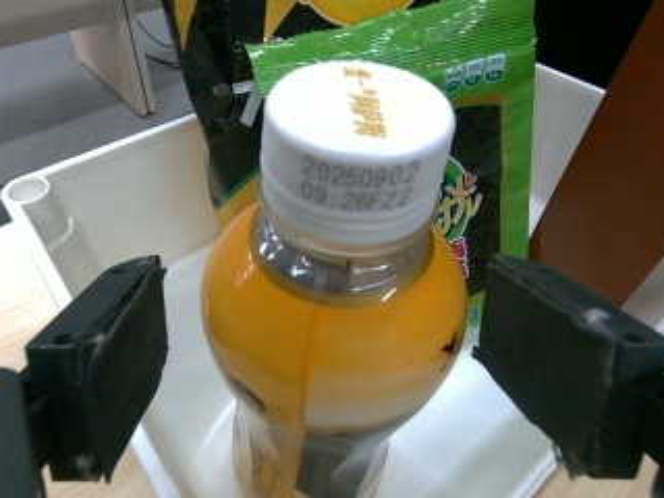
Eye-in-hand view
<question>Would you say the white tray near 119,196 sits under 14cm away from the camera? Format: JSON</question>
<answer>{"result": false}</answer>
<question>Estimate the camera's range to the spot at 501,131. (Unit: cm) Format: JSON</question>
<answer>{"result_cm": 19.4}</answer>
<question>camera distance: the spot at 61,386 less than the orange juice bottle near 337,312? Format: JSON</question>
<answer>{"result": true}</answer>
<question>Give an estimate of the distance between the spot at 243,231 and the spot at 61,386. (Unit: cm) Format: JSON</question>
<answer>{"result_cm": 3.8}</answer>
